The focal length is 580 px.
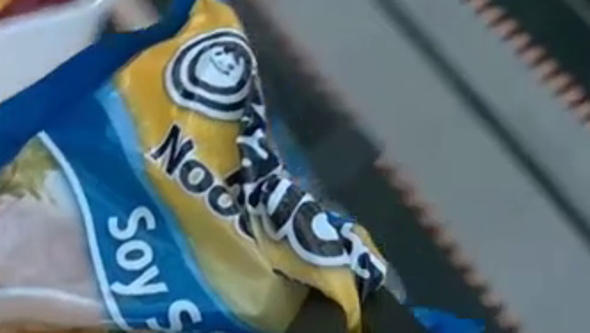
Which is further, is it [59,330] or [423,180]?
[423,180]

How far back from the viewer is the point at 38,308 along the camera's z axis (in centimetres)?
10.3

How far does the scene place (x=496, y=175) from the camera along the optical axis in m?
1.672

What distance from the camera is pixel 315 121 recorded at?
1.483m

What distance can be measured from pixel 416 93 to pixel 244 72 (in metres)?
1.627

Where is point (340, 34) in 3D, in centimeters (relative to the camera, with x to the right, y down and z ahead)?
(12.7, -37.0, 167.1)

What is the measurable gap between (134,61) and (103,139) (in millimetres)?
16

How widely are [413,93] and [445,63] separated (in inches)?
7.57

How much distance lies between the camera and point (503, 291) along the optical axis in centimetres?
149.2

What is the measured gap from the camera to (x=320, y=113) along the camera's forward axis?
1.512 metres

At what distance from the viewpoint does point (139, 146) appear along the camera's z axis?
0.107 m

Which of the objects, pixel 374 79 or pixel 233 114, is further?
pixel 374 79

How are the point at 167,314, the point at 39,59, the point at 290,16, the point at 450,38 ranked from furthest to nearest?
the point at 450,38 > the point at 290,16 > the point at 39,59 > the point at 167,314

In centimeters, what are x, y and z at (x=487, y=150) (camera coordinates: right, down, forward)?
(56.2, -4.5, 170.2)

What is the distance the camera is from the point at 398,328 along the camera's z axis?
0.275 feet

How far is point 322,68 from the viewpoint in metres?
1.583

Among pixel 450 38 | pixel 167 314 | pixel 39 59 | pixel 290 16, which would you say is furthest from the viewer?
pixel 450 38

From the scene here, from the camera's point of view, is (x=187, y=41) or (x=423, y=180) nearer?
(x=187, y=41)

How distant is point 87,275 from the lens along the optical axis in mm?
103

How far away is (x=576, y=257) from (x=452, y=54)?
710 mm

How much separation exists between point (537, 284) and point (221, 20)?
1.625 metres

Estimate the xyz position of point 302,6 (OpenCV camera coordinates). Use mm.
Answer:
(21, -448, 1663)

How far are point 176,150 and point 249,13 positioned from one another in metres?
1.524
